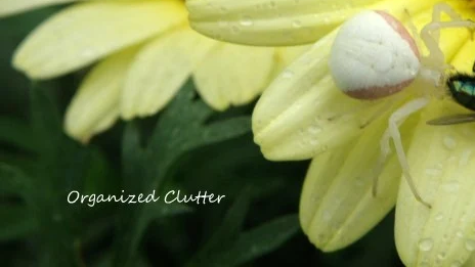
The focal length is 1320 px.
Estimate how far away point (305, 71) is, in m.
0.095
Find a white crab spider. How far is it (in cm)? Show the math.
Location: (391, 69)
Edges: (375, 193), (395, 19)
Size in pixels = √((395 - 375)² + (193 - 19)²) = 175 px
Actual size ≈ 1.2 cm
Depth = focal length × actual size / size in pixels = 1320 × 1.2 / 175 = 9.1 cm
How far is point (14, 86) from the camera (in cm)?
14.9
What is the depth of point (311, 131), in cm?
9.4
